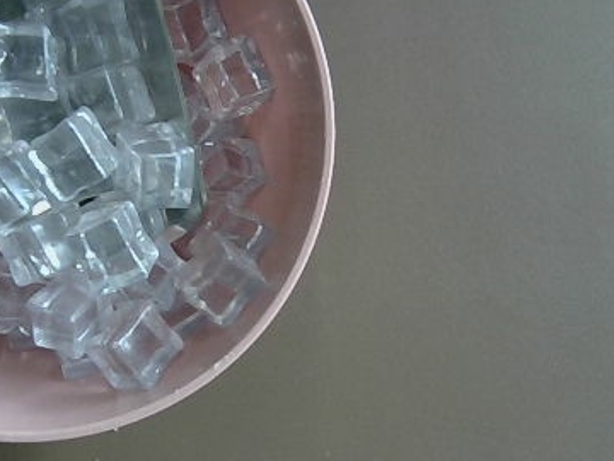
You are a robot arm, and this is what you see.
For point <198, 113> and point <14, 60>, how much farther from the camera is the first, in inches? 2.1 inches
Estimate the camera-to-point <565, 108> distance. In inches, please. 15.0 inches
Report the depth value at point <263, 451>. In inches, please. 13.9 inches
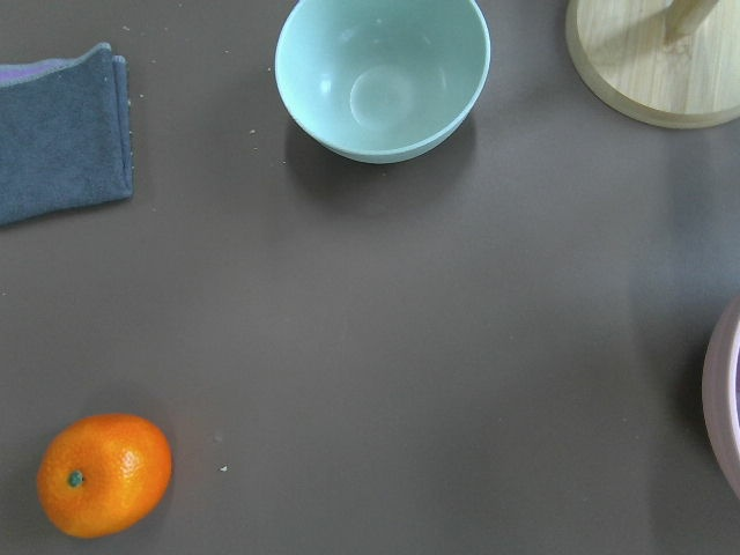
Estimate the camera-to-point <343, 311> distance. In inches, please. 14.3 inches
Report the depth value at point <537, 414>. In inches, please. 13.2 inches
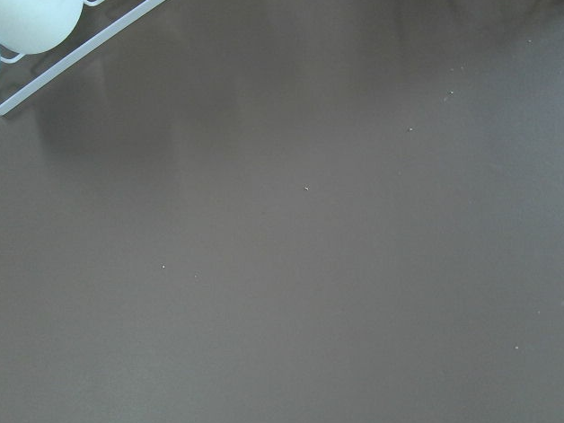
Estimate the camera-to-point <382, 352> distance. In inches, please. 15.0 inches
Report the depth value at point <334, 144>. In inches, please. 14.5 inches
